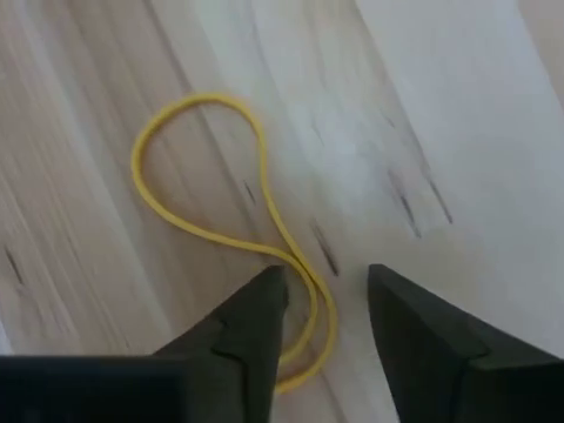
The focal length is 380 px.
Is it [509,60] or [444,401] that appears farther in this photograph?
[509,60]

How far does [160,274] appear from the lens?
3.56 inches

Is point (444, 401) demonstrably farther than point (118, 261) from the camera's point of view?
No

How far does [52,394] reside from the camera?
37 mm

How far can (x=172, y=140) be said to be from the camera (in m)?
0.092

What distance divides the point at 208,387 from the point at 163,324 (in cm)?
5.4

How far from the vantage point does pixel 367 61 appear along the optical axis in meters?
0.092

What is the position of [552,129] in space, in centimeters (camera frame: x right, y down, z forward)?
(6.7, -2.0, 9.3)

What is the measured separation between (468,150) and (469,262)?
1.09 inches

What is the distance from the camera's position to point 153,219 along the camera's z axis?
0.091 meters

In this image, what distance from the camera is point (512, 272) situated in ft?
0.309

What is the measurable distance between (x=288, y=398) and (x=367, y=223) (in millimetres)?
48

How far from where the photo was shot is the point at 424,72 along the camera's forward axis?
0.093 m

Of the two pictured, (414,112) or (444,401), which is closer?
(444,401)

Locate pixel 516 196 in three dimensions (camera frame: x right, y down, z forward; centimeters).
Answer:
(5.8, -0.4, 9.4)

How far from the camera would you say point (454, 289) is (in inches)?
3.71

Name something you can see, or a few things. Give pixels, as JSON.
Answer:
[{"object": "yellow rubber band", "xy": [200, 176]}, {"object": "strand", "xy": [314, 317]}]

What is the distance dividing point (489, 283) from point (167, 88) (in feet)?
0.303
